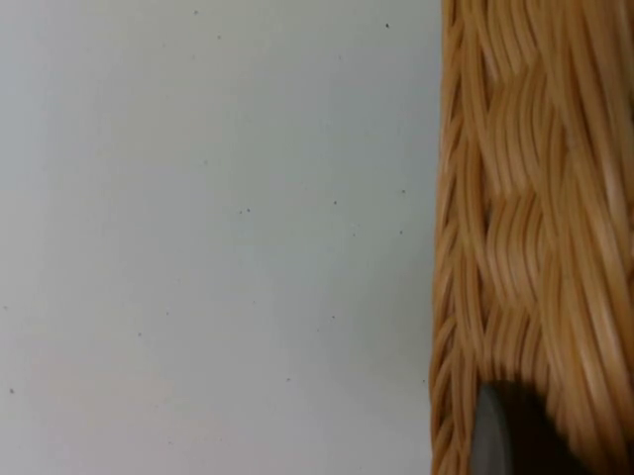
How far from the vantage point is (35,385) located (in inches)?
7.02

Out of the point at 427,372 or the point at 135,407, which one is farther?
the point at 427,372

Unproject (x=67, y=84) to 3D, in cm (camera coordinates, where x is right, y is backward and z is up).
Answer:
(-7.3, -17.7, 4.7)

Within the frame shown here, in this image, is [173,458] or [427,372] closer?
[173,458]

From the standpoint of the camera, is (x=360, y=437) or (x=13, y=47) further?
(x=360, y=437)

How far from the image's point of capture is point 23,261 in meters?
0.175

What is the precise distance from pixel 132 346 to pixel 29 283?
35 millimetres

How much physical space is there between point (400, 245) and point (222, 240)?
0.070m

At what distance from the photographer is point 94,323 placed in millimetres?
184

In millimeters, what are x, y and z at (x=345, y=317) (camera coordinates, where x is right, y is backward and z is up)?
(9, -222, -25)

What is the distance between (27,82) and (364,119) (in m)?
0.109

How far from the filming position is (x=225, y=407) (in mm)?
205

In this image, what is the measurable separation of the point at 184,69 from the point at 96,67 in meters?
0.026

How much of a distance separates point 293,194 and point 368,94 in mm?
46

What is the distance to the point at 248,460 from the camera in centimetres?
20.9

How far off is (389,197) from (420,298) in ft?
0.137

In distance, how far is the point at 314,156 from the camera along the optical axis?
212 millimetres

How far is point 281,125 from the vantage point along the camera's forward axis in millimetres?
206

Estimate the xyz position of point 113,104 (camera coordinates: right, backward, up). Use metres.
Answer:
(-0.062, -0.182, 0.043)

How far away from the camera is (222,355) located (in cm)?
20.3

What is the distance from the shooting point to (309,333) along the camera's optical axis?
217 millimetres
